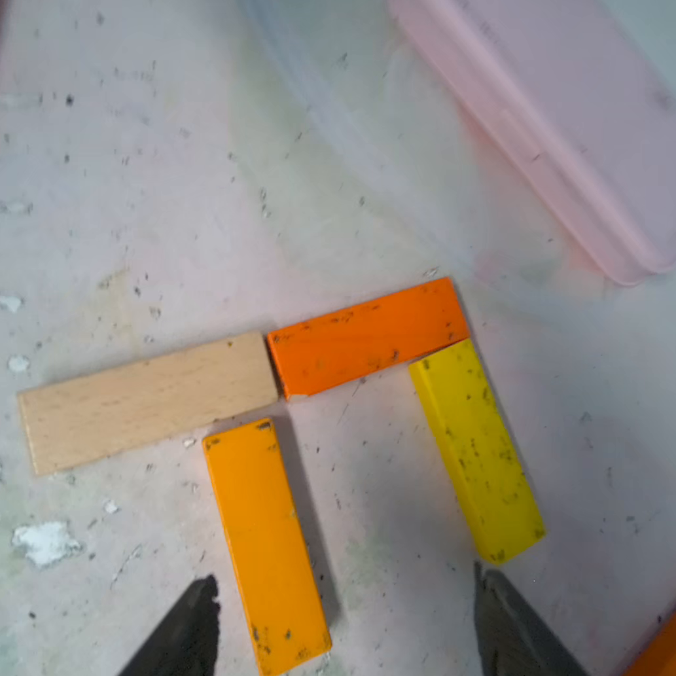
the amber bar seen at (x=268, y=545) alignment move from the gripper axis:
2.8 cm to the left, 5.5 cm down
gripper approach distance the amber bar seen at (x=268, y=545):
5.8 cm
